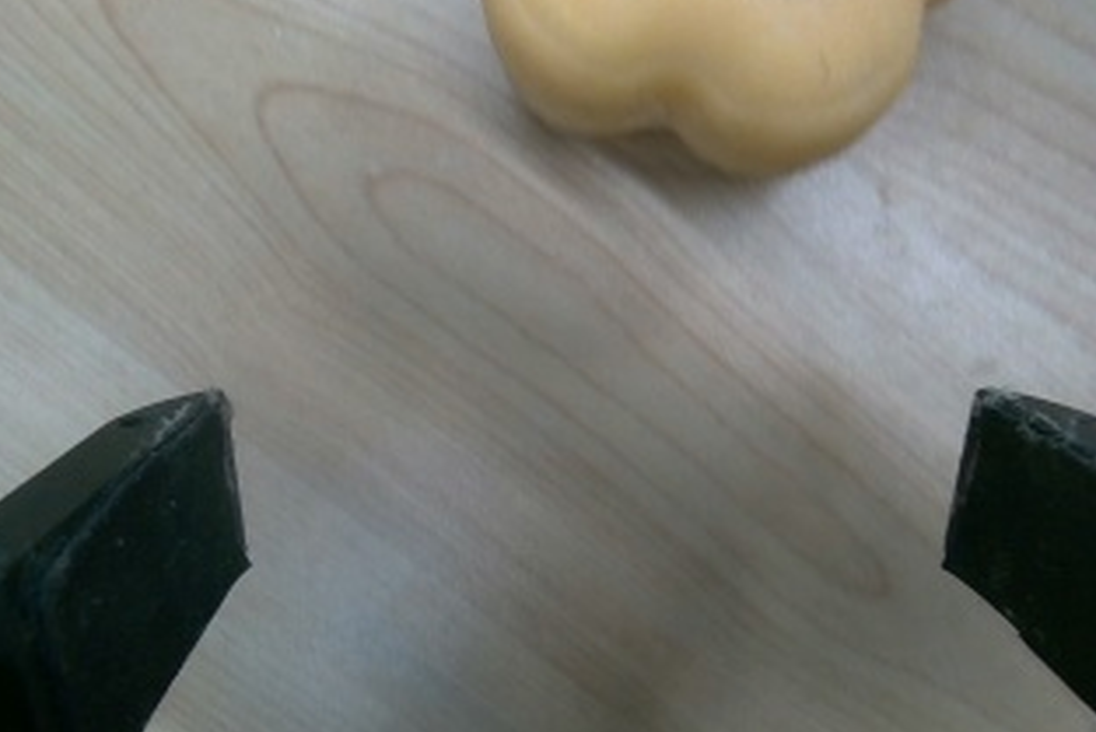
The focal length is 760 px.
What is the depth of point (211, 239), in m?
0.12
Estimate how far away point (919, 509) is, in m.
0.12
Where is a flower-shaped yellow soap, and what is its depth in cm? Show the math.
Position in the image: (758, 61)
Opposite edges: (512, 75), (908, 75)
Apparent size = 908 − 512 = 396 px
Physical size ≈ 4.9 cm
Depth = focal length × physical size ÷ apparent size = 760 × 4.9 ÷ 396 = 9.4 cm
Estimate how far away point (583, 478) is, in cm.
12.2
